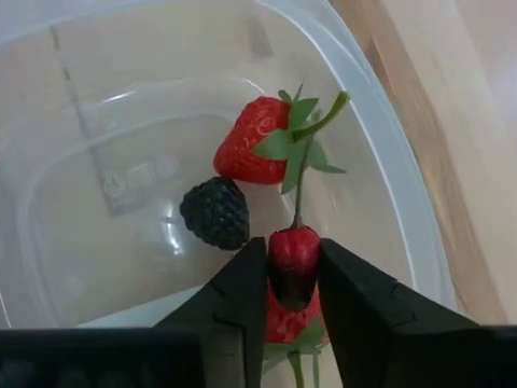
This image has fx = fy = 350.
Which way should the gripper drift, left or right, to bump into the tupperware at pixel x=397, y=231? -> right
If the tupperware at pixel x=397, y=231 were nudged slightly rightward in the image, would it get farther sideways from the red cherry-like fruit at pixel x=292, y=262? -> yes
Using a camera frame where z increases straight out from the lens, is the z value of the tupperware at pixel x=397, y=231 larger than that of the red cherry-like fruit at pixel x=292, y=262? -> yes
